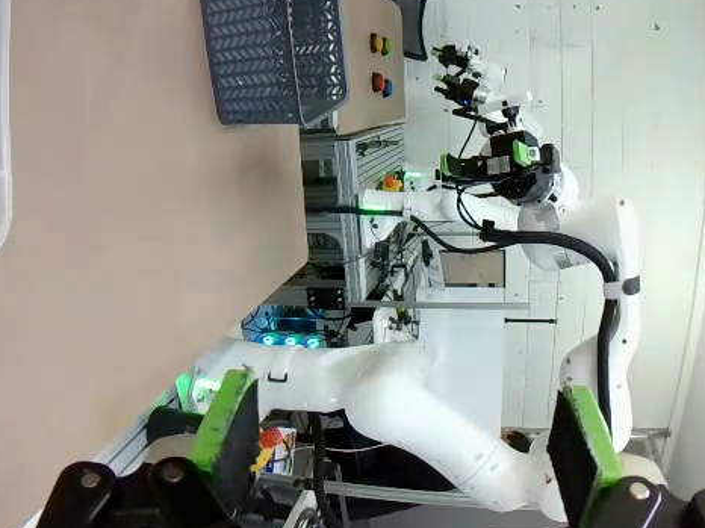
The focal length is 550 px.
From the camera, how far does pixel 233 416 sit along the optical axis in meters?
0.128

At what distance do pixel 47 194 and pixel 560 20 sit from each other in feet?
11.588

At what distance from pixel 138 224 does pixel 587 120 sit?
132.69 inches

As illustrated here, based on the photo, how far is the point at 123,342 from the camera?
1.834 ft

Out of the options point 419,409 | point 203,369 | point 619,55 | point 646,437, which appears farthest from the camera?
point 646,437

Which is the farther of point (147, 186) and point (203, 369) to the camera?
point (203, 369)

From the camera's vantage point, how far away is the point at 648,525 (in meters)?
0.091

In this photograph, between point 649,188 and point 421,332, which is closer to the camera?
point 421,332

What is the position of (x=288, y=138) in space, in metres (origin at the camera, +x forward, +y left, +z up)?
(0.980, 0.119, 0.229)

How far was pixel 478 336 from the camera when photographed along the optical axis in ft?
6.970

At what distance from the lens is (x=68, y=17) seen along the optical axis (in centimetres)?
44.8

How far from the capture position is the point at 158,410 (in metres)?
0.829

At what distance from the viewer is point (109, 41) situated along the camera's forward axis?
51.1cm

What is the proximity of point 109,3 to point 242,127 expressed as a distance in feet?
1.090

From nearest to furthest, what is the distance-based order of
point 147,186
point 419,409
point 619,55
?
point 147,186, point 419,409, point 619,55

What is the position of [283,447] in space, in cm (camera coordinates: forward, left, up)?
(112.0, 14.9, -38.9)

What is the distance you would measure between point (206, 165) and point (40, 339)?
1.165ft

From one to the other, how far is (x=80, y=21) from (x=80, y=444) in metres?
0.419

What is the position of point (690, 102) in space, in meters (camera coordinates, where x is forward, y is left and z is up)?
(3.058, -2.243, 1.076)

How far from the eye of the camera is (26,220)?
42.5 centimetres

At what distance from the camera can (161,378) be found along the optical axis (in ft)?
2.050

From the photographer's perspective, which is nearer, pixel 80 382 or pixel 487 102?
pixel 80 382

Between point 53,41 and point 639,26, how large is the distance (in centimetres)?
364.4
